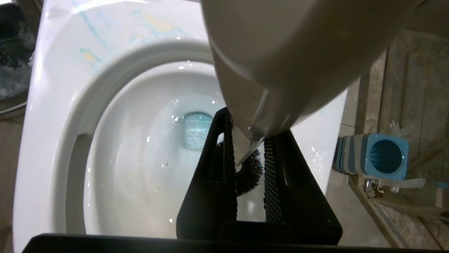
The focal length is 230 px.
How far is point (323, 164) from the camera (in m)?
0.281
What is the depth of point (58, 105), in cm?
26.9
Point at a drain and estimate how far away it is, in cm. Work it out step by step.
Position in the image: (196, 128)
Edges: (187, 148), (199, 111)
Span in the image = √((199 - 187)² + (148 - 111)²) = 39 px
Actual span ≈ 7.9 cm
Distance from the camera = focal length · actual span / span in the image = 230 · 7.9 / 39 = 46.6 cm
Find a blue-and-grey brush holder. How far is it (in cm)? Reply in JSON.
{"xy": [380, 156], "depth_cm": 54.7}
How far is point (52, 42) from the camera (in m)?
0.274
